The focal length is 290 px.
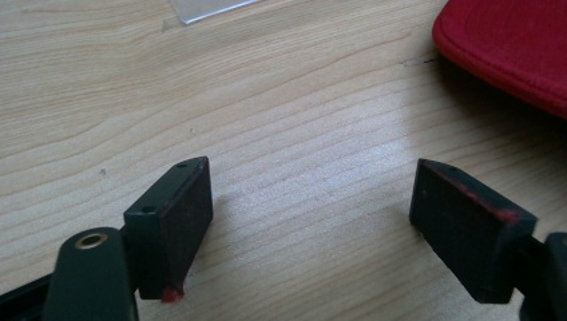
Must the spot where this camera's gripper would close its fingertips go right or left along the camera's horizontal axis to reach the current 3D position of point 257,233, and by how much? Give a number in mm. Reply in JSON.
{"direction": "left", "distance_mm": 19}

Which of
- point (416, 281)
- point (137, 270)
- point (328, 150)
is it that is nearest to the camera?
point (137, 270)

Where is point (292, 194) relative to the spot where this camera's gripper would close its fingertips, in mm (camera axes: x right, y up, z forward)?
(-6, -7, -4)

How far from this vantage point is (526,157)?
0.380ft

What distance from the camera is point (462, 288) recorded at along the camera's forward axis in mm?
93

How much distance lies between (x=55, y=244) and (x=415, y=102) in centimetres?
15.2

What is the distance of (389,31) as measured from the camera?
0.152m

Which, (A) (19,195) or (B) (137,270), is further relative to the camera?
(A) (19,195)

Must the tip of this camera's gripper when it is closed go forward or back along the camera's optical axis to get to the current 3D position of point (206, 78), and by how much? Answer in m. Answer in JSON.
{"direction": "forward", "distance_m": 0.024}

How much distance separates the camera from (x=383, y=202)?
0.107 m

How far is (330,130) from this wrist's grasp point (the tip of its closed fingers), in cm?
2.4

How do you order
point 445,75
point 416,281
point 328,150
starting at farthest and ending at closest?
1. point 445,75
2. point 328,150
3. point 416,281

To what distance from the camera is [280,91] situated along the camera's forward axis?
5.21 inches

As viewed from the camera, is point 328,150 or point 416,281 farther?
point 328,150

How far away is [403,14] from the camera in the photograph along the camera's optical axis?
0.160 metres

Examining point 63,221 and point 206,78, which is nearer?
point 63,221

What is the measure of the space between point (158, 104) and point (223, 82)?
31 mm

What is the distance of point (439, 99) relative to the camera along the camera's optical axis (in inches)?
5.12

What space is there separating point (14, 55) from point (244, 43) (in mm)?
115

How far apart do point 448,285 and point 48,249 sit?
0.443 ft

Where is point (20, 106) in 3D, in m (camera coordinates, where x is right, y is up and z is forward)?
(-0.118, 0.025, 0.128)

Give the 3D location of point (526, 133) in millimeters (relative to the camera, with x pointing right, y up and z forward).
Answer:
(103, 12, 121)

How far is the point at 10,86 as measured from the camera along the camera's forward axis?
0.134 meters

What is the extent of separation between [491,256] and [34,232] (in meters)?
0.139

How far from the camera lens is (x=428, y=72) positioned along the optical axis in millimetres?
138

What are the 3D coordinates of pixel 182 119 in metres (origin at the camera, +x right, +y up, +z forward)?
(-0.044, 0.018, 0.124)

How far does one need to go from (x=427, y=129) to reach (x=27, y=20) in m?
0.213
